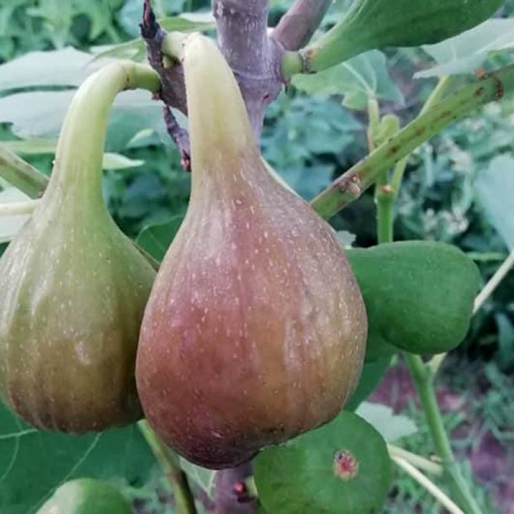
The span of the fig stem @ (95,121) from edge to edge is 9 mm.
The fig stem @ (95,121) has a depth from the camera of 368 mm.
